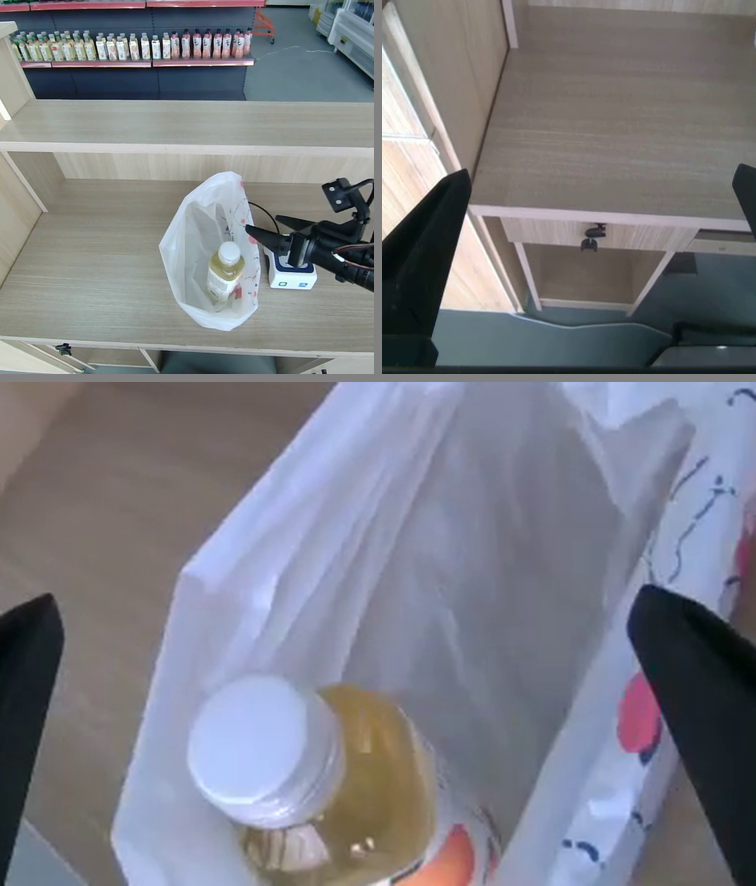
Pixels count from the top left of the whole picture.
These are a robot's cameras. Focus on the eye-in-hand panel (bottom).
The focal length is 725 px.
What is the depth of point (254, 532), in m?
0.330
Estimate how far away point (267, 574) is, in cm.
33.7
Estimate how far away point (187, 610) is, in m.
0.336
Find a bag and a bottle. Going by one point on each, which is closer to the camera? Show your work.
Bag: pixel (510, 522), depth ≈ 35.6 cm
Bottle: pixel (323, 800), depth ≈ 19.2 cm
Comparison: 19.2 < 35.6
Answer: bottle
